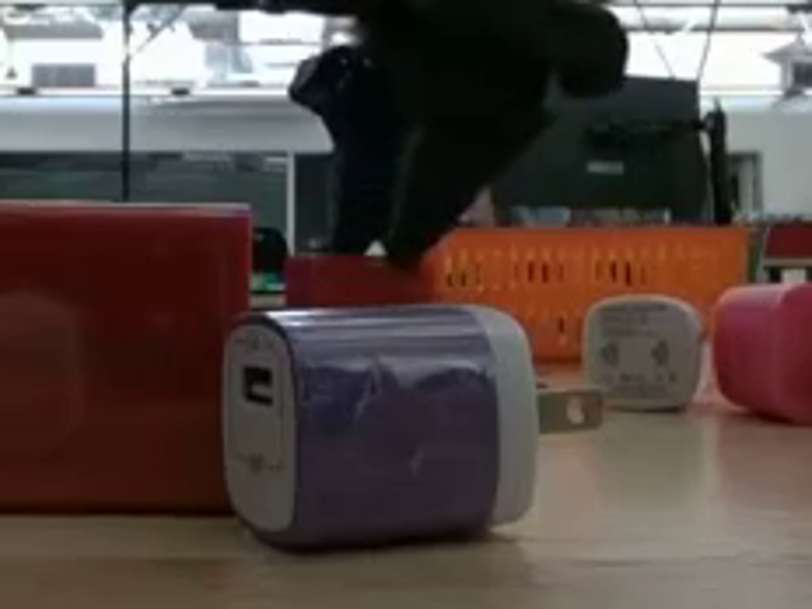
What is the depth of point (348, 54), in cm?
52.2
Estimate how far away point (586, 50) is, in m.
0.389
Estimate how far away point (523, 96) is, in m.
0.415
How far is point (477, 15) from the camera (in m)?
0.380
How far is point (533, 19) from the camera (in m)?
0.383
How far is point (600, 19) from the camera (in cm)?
39.2
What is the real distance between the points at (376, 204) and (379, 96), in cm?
4.9
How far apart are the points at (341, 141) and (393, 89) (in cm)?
3.2
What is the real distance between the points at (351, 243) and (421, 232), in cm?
5.9
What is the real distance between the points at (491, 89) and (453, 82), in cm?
1.4
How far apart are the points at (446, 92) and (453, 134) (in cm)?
1.8
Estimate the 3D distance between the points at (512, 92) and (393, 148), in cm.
9.5
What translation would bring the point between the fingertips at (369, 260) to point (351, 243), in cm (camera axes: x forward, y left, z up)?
2.6, 0.5, 0.5
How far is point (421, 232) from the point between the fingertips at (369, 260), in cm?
3.5
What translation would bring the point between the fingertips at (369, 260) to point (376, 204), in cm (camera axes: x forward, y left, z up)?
3.4, -0.6, 2.1
